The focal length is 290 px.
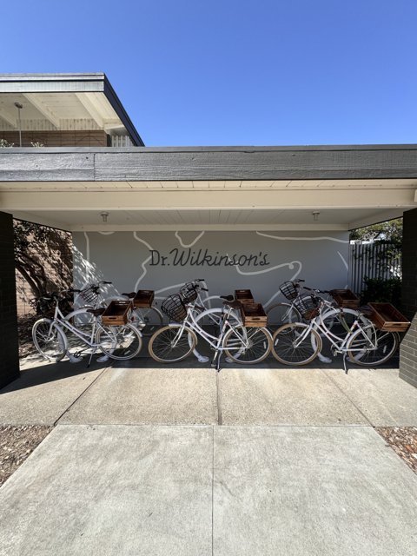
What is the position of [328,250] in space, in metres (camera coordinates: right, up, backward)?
(2.75, 0.63, -6.57)

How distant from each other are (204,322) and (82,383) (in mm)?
3186

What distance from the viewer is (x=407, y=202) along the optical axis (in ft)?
11.4

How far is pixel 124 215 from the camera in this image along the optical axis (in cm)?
498

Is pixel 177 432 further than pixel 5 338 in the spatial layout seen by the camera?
No

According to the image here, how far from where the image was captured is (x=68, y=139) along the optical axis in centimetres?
766

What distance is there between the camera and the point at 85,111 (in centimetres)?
723

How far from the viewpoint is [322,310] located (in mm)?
4695

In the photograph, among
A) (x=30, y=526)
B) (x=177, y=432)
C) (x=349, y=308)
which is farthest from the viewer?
(x=349, y=308)

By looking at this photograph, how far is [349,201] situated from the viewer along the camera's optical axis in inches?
140

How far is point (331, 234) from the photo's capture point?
6555 mm

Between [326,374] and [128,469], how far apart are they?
2.79 m

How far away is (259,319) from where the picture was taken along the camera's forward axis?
3924 mm

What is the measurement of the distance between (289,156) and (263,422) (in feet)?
8.58

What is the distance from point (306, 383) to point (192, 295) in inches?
94.2

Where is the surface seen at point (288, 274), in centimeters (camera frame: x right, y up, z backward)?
(185, 9, -660)

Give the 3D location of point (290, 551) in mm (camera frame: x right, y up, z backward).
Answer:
(457, -1521, -1600)

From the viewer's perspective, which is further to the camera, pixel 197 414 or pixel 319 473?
pixel 197 414

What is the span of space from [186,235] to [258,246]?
1.66 meters

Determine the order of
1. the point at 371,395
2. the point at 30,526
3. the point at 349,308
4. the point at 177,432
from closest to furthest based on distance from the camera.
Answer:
the point at 30,526, the point at 177,432, the point at 371,395, the point at 349,308

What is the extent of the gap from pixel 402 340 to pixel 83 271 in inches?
245

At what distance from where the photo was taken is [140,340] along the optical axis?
440 centimetres

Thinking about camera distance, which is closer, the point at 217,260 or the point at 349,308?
the point at 349,308
